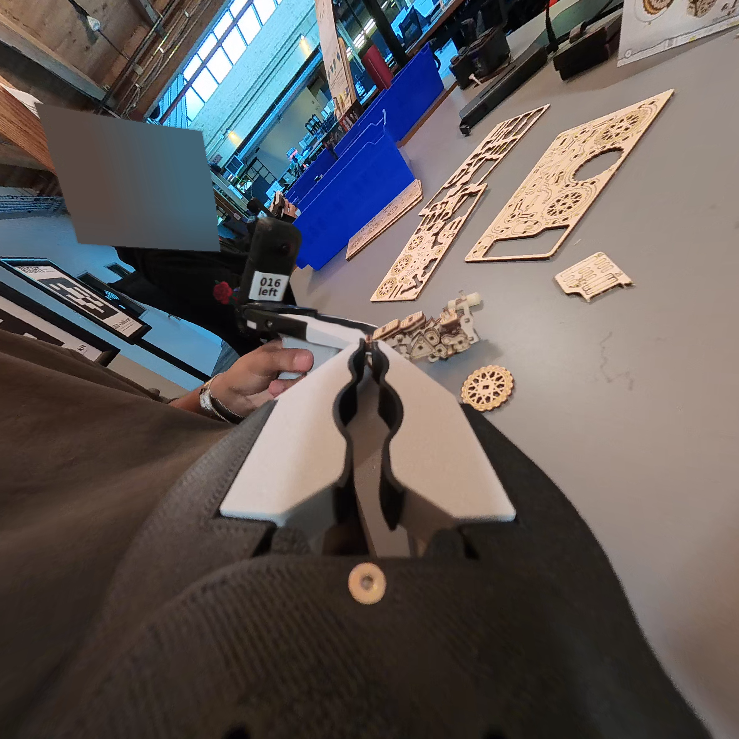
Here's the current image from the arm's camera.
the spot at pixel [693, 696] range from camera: 9 centimeters.
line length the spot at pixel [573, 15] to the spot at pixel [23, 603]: 88 centimeters.
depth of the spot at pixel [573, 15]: 49 centimeters.
